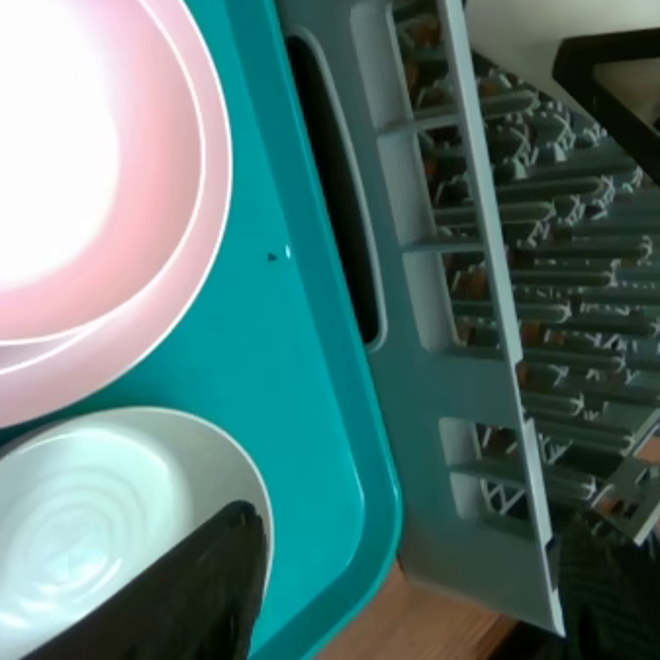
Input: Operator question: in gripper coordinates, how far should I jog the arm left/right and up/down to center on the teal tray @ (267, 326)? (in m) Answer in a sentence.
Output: The in-plane displacement from the gripper axis to the teal tray @ (267, 326) amounts to 0.069 m left and 0.066 m down.
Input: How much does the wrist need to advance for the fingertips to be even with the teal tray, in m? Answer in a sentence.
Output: The approach-axis offset between the TCP and the teal tray is 0.194 m.
